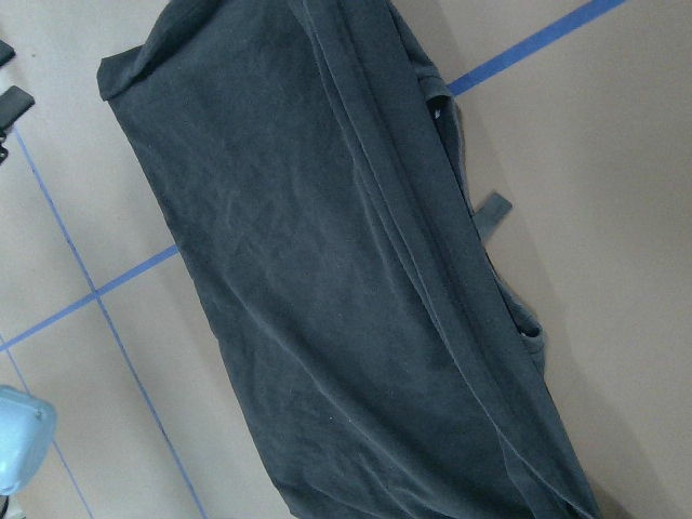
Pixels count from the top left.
<question>What's farther from the viewpoint: the point at 92,341 or the point at 254,346?</question>
<answer>the point at 92,341</answer>
<question>The point at 409,148 is how far from the camera? (Unit: m)</question>
<answer>Looks like 0.350 m.</answer>
<question>how far apart the point at 254,346 and the point at 51,24
(Unit: m)</question>
<answer>Estimated: 0.430 m.</answer>
<question>Tell me: the point at 51,24 or the point at 20,304, which is nearer the camera?</question>
<answer>Looks like the point at 51,24.</answer>
<question>What is the distance between the camera and the point at 371,486? (Unit: m)</question>
<answer>The point at 371,486 sits about 0.492 m away.</answer>
<question>Is the separation between the point at 41,117 and the camera under 0.3 m? Yes or no?</question>
<answer>No.</answer>
